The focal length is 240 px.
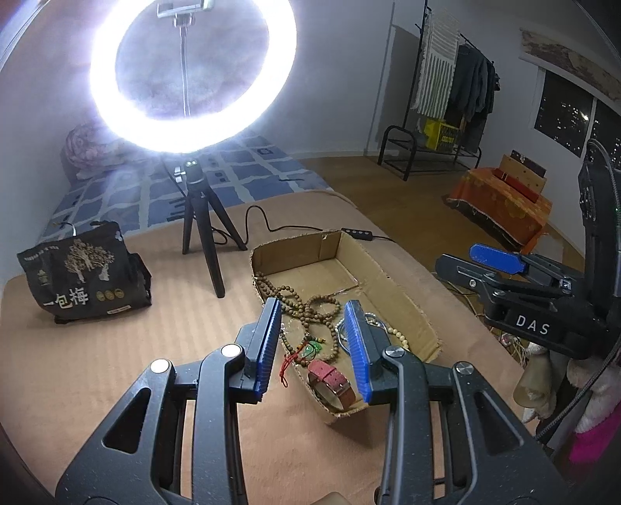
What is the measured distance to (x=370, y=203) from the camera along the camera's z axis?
1352 millimetres

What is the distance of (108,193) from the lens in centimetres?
57.3

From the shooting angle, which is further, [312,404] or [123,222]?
[123,222]

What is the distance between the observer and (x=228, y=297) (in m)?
0.350

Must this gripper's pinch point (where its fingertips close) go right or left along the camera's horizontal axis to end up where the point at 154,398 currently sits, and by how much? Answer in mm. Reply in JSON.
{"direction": "left", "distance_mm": 47}

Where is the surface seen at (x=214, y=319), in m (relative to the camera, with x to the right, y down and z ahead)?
(-0.140, 0.107, 0.315)

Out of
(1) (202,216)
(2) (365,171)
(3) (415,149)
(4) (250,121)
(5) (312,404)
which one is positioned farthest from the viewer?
(2) (365,171)

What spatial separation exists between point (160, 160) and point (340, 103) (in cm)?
142.5

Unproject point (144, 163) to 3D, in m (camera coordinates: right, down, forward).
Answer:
(-0.693, -0.339, 0.771)

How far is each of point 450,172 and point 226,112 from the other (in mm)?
2602

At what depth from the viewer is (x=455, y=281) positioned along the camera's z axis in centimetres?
14.5

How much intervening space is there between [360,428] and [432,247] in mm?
1046

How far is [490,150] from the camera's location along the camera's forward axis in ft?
6.989

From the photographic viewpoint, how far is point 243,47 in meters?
0.197

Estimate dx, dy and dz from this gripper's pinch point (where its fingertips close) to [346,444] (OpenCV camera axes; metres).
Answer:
(0.039, 0.191, 0.069)

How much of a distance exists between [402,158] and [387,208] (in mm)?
1125

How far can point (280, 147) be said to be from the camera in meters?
1.658

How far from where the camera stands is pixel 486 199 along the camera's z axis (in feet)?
4.026

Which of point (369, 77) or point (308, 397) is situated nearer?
point (308, 397)

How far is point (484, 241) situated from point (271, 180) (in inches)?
51.28

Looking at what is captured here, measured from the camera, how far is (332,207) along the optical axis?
0.597m

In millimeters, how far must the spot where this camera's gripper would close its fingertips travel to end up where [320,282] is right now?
258

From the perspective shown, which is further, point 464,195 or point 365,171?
point 365,171

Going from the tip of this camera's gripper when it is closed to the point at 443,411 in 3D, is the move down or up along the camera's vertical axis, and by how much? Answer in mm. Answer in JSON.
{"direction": "down", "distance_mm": 21}

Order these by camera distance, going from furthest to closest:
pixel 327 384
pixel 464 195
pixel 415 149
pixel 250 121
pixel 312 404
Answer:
1. pixel 415 149
2. pixel 464 195
3. pixel 250 121
4. pixel 312 404
5. pixel 327 384

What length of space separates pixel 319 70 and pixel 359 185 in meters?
0.910

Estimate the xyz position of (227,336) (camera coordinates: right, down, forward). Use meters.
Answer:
(-0.115, 0.125, 0.296)
